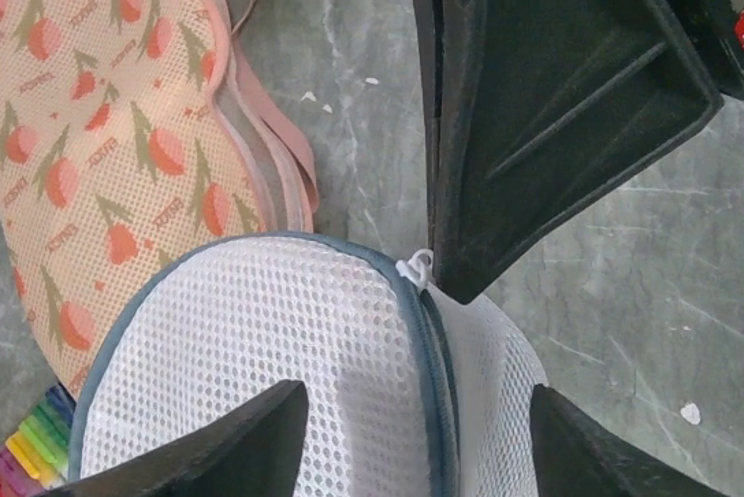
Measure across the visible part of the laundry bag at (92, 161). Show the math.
True size ~ 17.6 cm
Endpoints: (0, 215), (251, 69)
Size in pixels = sqrt((251 - 0)**2 + (215 - 69)**2) = 290 px
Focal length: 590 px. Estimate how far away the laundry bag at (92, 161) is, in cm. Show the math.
Distance = focal length * true size / size in pixels = 590 * 17.6 / 290 = 35.8 cm
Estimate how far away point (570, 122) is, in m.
0.137
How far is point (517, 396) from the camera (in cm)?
21.4
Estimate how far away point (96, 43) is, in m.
0.377
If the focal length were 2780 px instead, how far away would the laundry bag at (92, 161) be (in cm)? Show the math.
Distance = focal length * true size / size in pixels = 2780 * 17.6 / 290 = 168.7 cm
